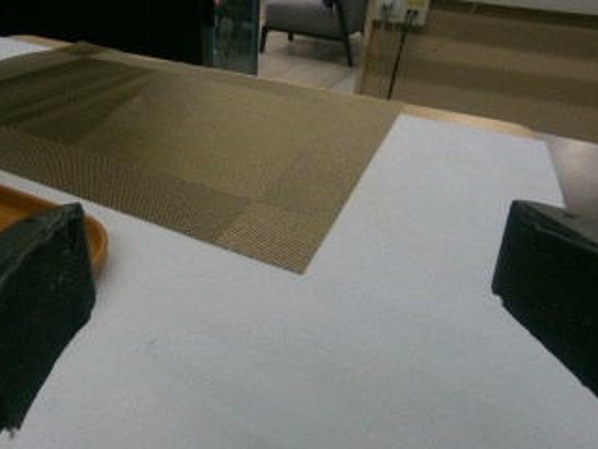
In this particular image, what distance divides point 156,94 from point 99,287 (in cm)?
28.0

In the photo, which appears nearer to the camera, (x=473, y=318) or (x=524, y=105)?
(x=473, y=318)

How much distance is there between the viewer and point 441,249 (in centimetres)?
23.5

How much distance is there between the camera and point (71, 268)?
3.10 inches

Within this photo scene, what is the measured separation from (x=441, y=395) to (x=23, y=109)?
1.312ft

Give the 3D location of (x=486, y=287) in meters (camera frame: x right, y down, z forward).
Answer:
(0.094, 0.032, 0.213)

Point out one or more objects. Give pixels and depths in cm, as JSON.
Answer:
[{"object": "placemat", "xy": [148, 141], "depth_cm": 31.9}]

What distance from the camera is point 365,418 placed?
0.148m

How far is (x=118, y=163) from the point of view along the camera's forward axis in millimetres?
285

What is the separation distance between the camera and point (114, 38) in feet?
4.082

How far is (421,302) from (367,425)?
0.236 feet

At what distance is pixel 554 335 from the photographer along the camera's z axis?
75mm

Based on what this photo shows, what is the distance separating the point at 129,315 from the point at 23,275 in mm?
119

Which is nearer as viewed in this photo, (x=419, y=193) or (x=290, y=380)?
(x=290, y=380)

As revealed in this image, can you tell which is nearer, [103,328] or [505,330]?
[103,328]

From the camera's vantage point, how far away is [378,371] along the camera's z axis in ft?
0.542

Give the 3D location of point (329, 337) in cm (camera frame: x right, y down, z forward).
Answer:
(1.3, 4.9, 17.7)

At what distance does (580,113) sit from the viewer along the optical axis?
54.67 inches
